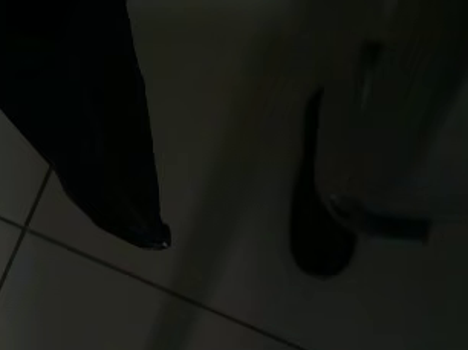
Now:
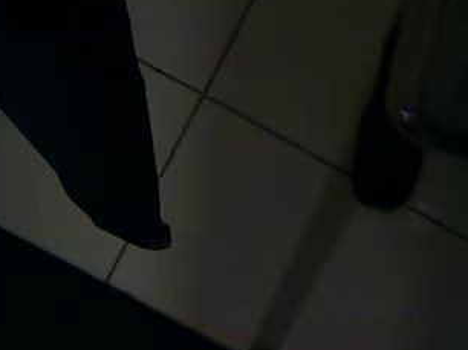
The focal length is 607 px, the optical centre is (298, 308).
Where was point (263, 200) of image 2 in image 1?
[98, 331]
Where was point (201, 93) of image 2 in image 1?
[22, 227]
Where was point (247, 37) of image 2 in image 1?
hidden
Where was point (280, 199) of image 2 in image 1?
[115, 328]
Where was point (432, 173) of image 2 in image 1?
[266, 290]
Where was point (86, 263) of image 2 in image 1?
out of view
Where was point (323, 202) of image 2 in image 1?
[160, 328]
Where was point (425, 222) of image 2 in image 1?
[265, 339]
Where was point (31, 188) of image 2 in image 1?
out of view
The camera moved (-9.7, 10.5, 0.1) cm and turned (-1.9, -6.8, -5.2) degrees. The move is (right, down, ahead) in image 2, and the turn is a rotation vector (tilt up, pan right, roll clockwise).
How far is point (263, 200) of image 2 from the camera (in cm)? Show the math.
In image 1: (98, 331)
Lens distortion: small
With the camera's turn undone = (98, 331) rotated by (1.9, 6.8, 5.2) degrees = (175, 296)
Parallax in y = 296 − 200 = 96 px
Pixels from centre = 296 − 308 = -12 px
Depth = (focal length × move down − pixels from centre × move ahead) / parallax = (607 × 10.5 − (-12) × 0.1) / 96 = (6373.5 − (-1.2)) / 96 = 6374.7 / 96 = 66.4 cm
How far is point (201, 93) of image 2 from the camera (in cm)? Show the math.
In image 1: (22, 227)
Lens distortion: small
With the camera's turn undone = (22, 227) rotated by (1.9, 6.8, 5.2) degrees = (112, 190)
Parallax in y = 190 − 93 = 97 px
Pixels from centre = 190 − 308 = -118 px
Depth = (focal length × move down − pixels from centre × move ahead) / parallax = (607 × 10.5 − (-118) × 0.1) / 97 = (6373.5 − (-11.8)) / 97 = 6385.3 / 97 = 65.8 cm
